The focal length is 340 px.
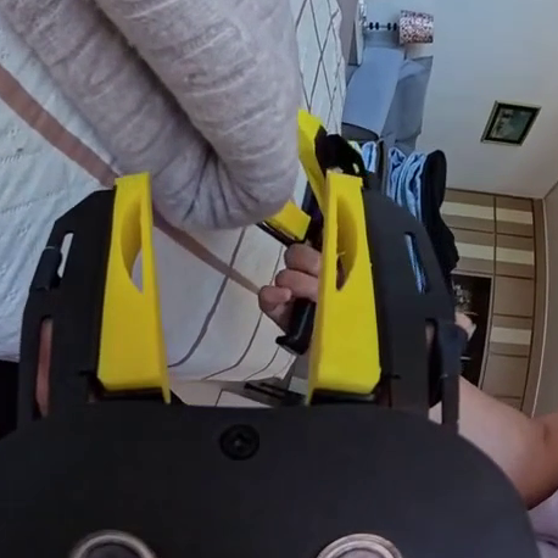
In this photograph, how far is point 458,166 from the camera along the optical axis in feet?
11.030

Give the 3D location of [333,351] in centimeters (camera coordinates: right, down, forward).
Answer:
(1.2, 1.6, 7.7)

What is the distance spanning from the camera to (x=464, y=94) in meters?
2.353

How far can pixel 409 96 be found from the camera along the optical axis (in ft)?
7.299

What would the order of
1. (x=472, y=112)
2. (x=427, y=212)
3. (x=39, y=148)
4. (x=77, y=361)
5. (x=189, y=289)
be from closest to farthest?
(x=77, y=361)
(x=39, y=148)
(x=189, y=289)
(x=427, y=212)
(x=472, y=112)

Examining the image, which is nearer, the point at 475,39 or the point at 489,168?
the point at 475,39

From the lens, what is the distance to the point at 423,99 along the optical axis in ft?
7.690

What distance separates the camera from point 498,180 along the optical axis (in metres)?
3.447

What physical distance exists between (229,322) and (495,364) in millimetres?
3951

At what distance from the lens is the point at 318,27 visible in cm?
61.4

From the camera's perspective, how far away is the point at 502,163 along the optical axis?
3.145m

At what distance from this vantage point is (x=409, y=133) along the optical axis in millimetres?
2660

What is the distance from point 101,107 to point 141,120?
0.073 ft

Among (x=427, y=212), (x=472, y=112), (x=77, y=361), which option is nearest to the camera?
(x=77, y=361)

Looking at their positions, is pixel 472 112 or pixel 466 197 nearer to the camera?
pixel 472 112

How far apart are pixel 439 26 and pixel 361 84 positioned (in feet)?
2.559

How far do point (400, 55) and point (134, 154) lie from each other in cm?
242.6

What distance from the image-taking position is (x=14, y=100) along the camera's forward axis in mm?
106

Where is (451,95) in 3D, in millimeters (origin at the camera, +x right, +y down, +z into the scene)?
(1505, -1403, 2406)

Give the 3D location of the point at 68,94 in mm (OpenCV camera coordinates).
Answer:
(-104, -87, 130)

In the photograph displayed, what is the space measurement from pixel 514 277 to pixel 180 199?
4.333 meters

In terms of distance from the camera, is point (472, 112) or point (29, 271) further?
point (472, 112)
